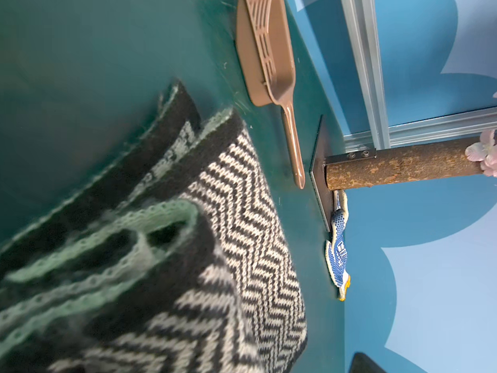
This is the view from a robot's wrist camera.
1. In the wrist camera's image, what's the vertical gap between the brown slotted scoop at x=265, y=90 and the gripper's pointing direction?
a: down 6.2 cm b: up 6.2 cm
b: up 6.2 cm
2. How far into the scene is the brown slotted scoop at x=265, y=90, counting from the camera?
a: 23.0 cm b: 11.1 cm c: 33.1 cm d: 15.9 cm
a: 23.0 cm
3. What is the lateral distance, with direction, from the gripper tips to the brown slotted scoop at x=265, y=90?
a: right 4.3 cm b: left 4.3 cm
a: right 4.3 cm
